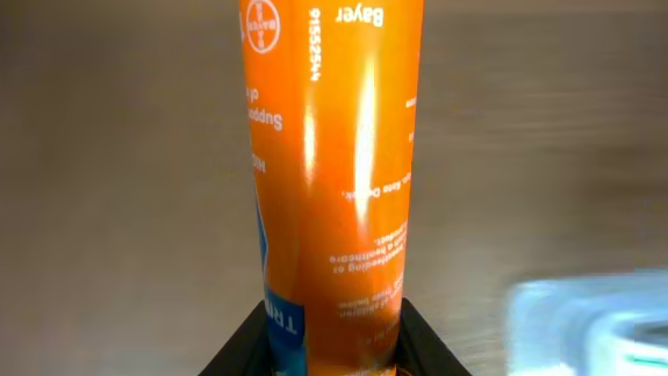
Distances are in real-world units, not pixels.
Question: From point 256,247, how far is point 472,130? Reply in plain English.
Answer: It comes to 173 mm.

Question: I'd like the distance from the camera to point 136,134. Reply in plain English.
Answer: Looks like 248 mm.

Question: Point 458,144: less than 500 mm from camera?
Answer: yes

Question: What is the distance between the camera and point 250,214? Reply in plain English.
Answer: I'd say 255 mm.

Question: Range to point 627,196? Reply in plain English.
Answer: I'd estimate 281 mm.

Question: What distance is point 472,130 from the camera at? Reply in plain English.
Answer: I'd estimate 269 mm.

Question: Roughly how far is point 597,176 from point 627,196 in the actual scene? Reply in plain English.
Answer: My estimate is 29 mm.

